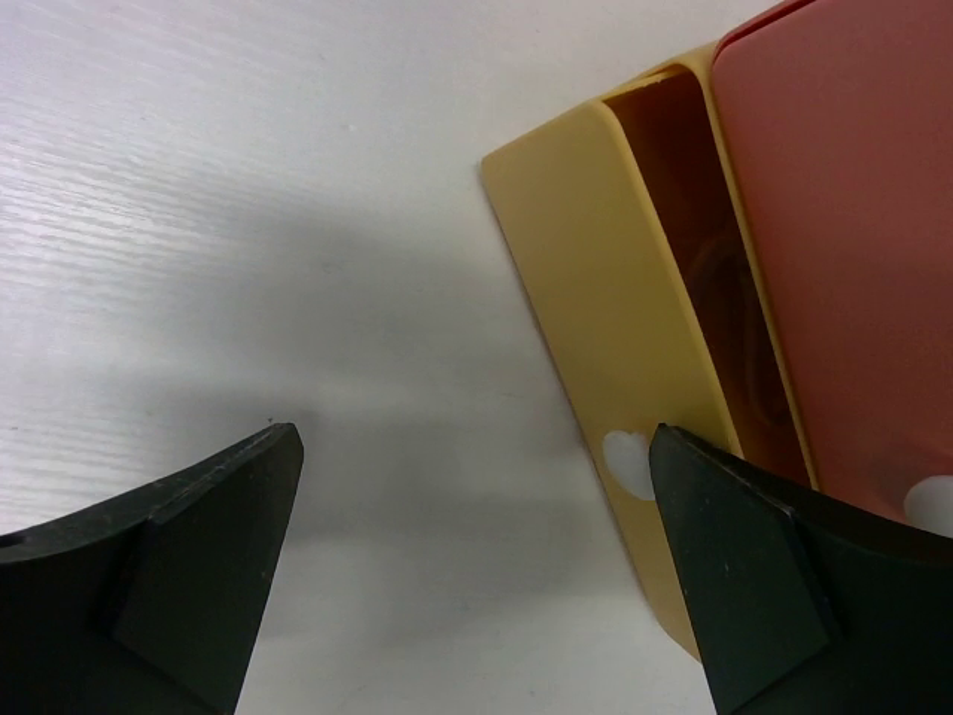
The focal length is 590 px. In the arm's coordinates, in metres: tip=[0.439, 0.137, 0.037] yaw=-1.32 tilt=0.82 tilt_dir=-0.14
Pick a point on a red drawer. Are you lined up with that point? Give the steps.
Red drawer: pixel (849, 224)
Going straight down, the gripper lands at: (431, 411)
Offset right in the picture ≈ 0.045 m
Offset up in the picture ≈ 0.048 m
Picture right, in the arm's axes = (cos(yaw), sin(yaw)) = (cos(-1.32), sin(-1.32)) = (0.248, -0.969)
Picture up, in the arm's axes = (-sin(yaw), cos(yaw)) = (0.969, 0.248)
Move = offset right × picture right + offset up × picture up = 0.045 × (0.248, -0.969) + 0.048 × (0.969, 0.248) = (0.058, -0.032) m
Target = tip + move = (0.439, 0.137) + (0.058, -0.032) = (0.497, 0.105) m
Distance to move = √(0.058² + (-0.032)²) = 0.066 m
Lined up (within 0.02 m)? 0.066 ≥ 0.02, so no
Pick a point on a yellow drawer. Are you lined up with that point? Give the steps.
Yellow drawer: pixel (596, 298)
Going straight down, the gripper lands at: (431, 411)
Offset right in the picture ≈ 0.033 m
Offset up in the picture ≈ 0.035 m
Picture right, in the arm's axes = (cos(yaw), sin(yaw)) = (cos(-1.32), sin(-1.32)) = (0.248, -0.969)
Picture up, in the arm's axes = (-sin(yaw), cos(yaw)) = (0.969, 0.248)
Move = offset right × picture right + offset up × picture up = 0.033 × (0.248, -0.969) + 0.035 × (0.969, 0.248) = (0.042, -0.023) m
Target = tip + move = (0.439, 0.137) + (0.042, -0.023) = (0.481, 0.114) m
Distance to move = √(0.042² + (-0.023)²) = 0.048 m
Lined up (within 0.02 m)? 0.048 ≥ 0.02, so no
